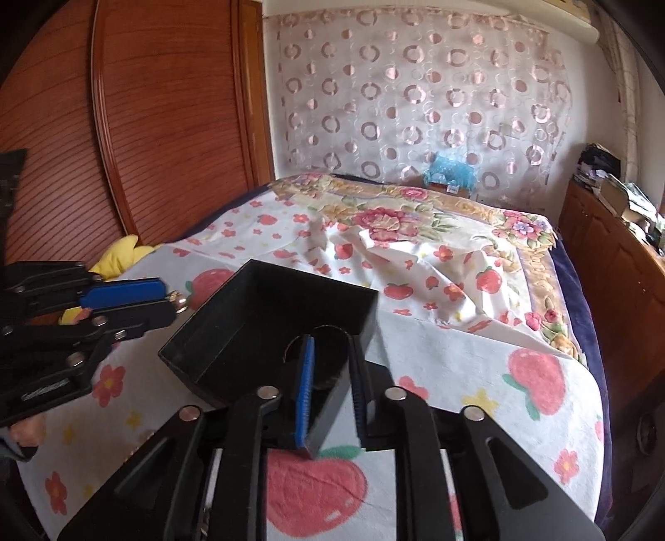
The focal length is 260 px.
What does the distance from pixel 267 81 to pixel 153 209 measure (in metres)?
1.694

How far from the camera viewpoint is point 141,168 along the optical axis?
2.128 feet

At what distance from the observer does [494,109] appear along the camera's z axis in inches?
46.97

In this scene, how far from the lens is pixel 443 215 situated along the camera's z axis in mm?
1016

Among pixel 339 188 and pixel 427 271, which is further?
pixel 339 188

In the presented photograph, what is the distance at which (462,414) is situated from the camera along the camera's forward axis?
0.210 ft

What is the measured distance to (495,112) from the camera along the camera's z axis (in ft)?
3.949

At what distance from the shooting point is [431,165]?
1.680m

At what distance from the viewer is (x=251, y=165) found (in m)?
1.195

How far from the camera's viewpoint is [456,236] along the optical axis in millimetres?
886

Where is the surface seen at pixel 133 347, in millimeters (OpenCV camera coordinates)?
(-226, 76, 221)

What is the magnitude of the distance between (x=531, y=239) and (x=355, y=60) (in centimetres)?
166.6

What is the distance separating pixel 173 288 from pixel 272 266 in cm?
17.9

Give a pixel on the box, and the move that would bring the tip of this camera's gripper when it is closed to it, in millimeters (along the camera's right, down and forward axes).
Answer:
(233, 333), offset (-94, 13, 100)

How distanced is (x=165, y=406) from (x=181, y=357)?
0.193ft

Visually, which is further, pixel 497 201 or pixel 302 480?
pixel 497 201

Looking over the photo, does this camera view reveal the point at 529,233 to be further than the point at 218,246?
Yes

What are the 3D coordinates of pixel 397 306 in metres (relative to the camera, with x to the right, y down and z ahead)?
(0.165, 0.064, 0.618)
